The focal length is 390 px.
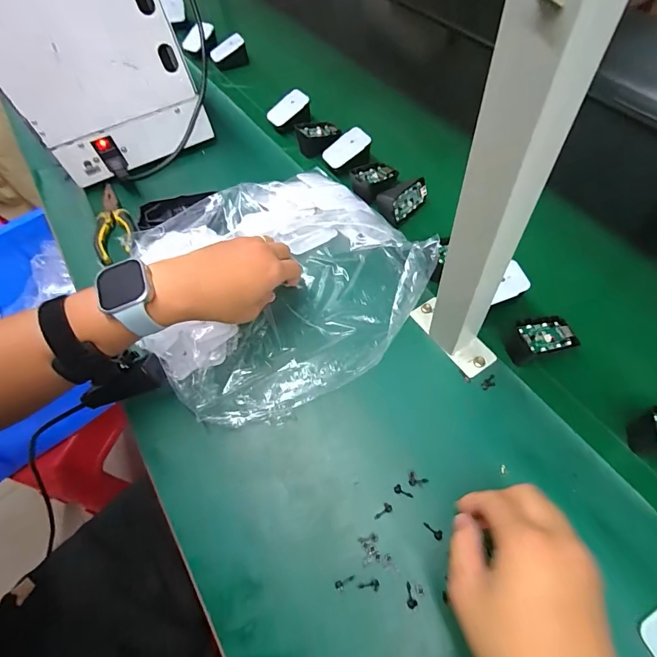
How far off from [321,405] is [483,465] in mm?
162

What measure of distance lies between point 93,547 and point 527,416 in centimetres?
51.2

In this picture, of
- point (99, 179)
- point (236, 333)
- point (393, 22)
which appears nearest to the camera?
point (236, 333)

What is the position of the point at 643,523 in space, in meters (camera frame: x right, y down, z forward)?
(0.265, 0.163, 0.308)

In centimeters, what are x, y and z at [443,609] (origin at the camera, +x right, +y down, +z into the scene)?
(9.1, 21.8, 29.7)

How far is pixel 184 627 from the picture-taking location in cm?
42.9

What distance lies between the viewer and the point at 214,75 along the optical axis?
2.625 ft

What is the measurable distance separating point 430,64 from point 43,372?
1787 mm

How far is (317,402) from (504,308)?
0.777 feet

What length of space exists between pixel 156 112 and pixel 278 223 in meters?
0.253

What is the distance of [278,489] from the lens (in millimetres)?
359

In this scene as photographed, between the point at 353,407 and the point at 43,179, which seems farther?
the point at 43,179

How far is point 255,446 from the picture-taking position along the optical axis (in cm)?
38.3

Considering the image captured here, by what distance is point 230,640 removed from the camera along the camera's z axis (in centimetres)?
30.7

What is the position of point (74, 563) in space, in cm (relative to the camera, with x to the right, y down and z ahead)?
(-28.8, 26.8, 46.9)

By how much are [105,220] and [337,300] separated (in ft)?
1.145

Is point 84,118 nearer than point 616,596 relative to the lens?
No

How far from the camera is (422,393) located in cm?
38.4

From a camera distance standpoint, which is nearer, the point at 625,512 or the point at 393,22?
the point at 625,512

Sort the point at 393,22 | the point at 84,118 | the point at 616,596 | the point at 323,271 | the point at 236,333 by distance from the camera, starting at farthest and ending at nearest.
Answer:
the point at 393,22 → the point at 84,118 → the point at 323,271 → the point at 236,333 → the point at 616,596

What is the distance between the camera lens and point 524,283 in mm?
408

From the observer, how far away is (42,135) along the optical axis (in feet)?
1.732

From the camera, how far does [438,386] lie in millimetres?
387
